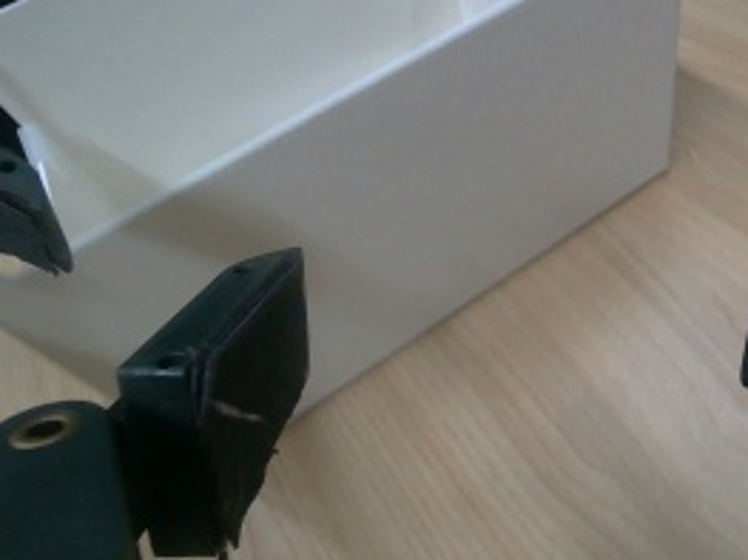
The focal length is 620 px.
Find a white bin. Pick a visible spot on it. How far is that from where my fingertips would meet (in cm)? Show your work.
Where the fingertips would meet: at (514, 297), depth: about 11.2 cm
White bin: at (368, 92), depth: about 20.6 cm
Ahead = object depth - fingertip depth = 20.6 - 11.2 = 9.4 cm
Right of the fingertips: about -4.1 cm
Down from the fingertips: about -6.3 cm
Distance = sqrt(ahead^2 + right^2 + down^2) = sqrt(9.4^2 + (-4.1)^2 + (-6.3)^2) = 12.0 cm
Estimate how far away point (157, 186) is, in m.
0.399
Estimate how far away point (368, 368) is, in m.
0.299
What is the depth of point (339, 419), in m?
0.290
